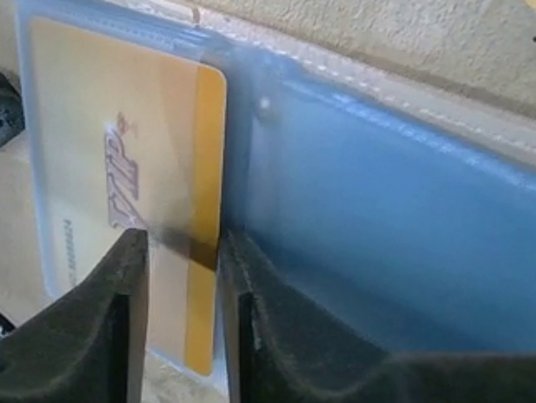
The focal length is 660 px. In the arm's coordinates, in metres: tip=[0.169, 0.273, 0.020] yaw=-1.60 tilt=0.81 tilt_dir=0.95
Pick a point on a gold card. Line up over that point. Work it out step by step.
Gold card: at (125, 117)
Spot straight below the gripper: (190, 238)
Gap right in the picture ≈ -0.018 m
Gap up in the picture ≈ 0.025 m
Picture right, in the arm's axes = (cos(yaw), sin(yaw)) = (cos(-1.60), sin(-1.60)) = (-0.029, -1.000)
Picture up, in the arm's axes = (-sin(yaw), cos(yaw)) = (1.000, -0.029)
Move = gap right × picture right + gap up × picture up = -0.018 × (-0.029, -1.000) + 0.025 × (1.000, -0.029) = (0.026, 0.017) m
New position = tip + move = (0.169, 0.273) + (0.026, 0.017) = (0.195, 0.290) m
Distance to move = √(0.026² + 0.017²) = 0.031 m
Lined up to begin with (within 0.02 m)? 0.031 ≥ 0.02, so no
